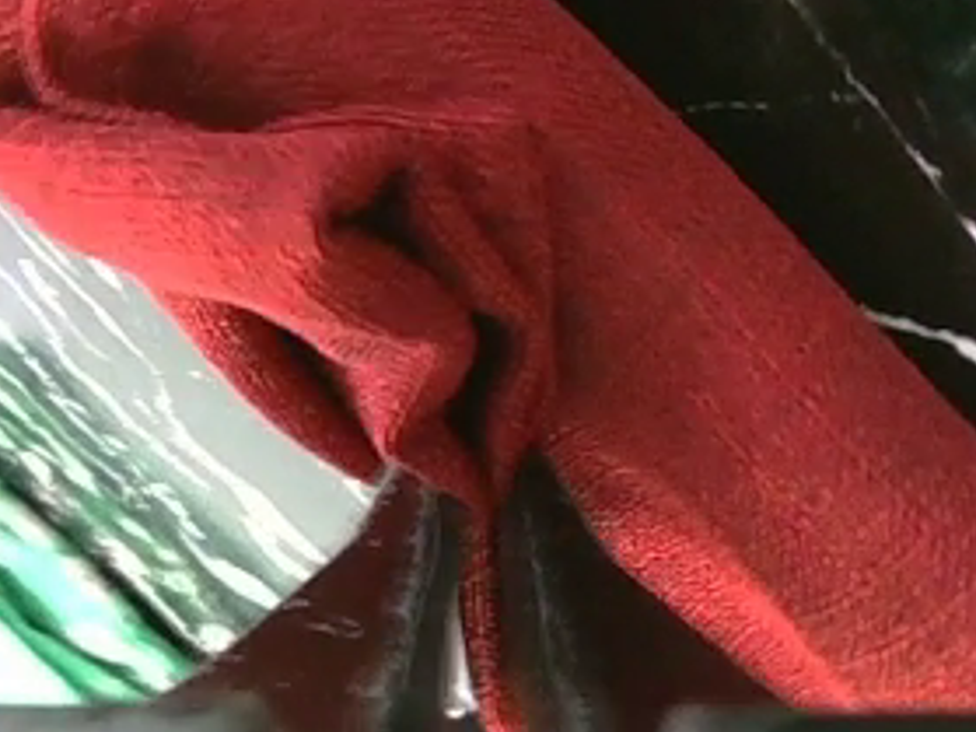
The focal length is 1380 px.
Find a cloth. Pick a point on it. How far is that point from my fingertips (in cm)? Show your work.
Where the fingertips would meet: at (484, 481), depth ≈ 14.9 cm
Cloth: at (225, 50), depth ≈ 12.0 cm
Forward = object depth - fingertip depth = 12.0 - 14.9 = -2.9 cm
Right of the fingertips ≈ -2.2 cm
Down from the fingertips ≈ -4.1 cm
Straight-line distance = √(forward² + right² + down²) = √((-2.9)² + (-2.2)² + (-4.1)²) = 5.5 cm
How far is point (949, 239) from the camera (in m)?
0.12
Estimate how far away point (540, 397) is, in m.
0.12
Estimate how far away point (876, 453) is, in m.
0.12
